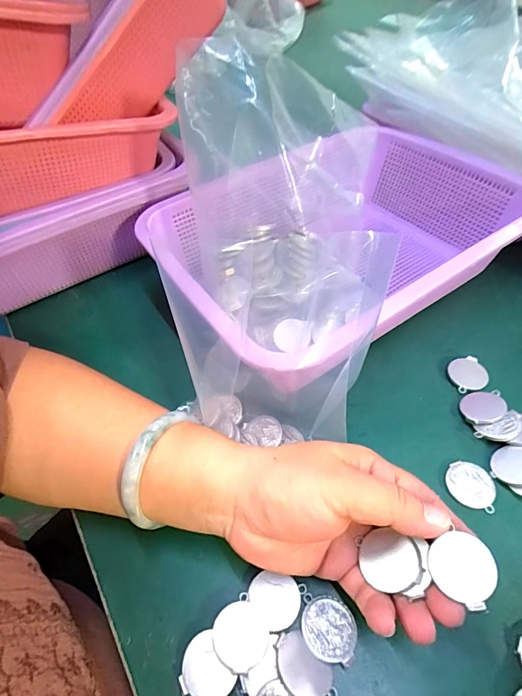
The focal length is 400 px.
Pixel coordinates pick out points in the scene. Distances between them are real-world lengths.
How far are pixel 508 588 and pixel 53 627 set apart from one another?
0.782ft

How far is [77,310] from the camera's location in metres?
0.390

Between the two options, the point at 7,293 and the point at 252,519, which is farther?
the point at 7,293

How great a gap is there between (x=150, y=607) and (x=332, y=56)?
3.691 ft

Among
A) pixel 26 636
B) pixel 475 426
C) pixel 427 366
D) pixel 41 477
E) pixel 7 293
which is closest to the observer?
pixel 26 636

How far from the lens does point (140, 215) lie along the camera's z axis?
1.171 ft

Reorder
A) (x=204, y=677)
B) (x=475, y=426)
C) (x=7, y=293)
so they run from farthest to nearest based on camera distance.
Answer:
(x=7, y=293) > (x=475, y=426) > (x=204, y=677)

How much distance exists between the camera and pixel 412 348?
0.337 meters

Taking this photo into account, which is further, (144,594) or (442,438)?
(442,438)

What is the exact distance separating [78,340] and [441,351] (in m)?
0.320

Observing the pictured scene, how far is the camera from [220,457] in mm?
210

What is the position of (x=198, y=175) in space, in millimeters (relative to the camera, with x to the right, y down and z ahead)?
(-61, -168, 387)

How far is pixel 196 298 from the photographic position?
26.7 cm

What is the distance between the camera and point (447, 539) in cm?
19.5

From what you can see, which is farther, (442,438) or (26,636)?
(442,438)

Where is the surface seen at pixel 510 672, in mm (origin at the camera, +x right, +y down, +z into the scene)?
(125, 162, 198)

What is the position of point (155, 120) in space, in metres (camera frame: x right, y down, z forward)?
(-0.090, -0.193, 0.336)

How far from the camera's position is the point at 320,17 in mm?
1251

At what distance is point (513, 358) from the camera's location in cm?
32.8

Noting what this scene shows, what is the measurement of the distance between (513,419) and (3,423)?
0.325m

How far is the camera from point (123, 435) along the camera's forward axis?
22.4 centimetres

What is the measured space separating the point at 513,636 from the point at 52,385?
29.5 centimetres

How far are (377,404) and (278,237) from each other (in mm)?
176
